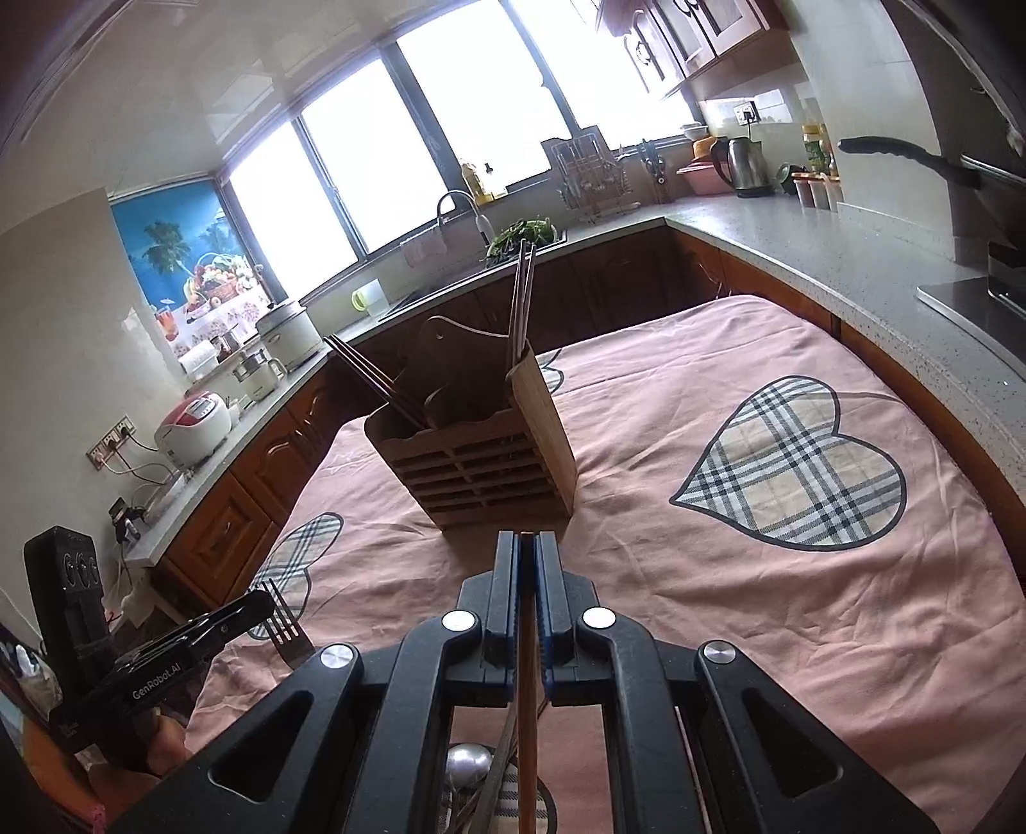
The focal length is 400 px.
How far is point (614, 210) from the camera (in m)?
1.412
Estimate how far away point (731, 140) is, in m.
0.907
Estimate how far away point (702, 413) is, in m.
0.363
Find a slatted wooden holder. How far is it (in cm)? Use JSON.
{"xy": [500, 467], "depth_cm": 31.5}
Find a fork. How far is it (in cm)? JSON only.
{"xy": [286, 632], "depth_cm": 19.6}
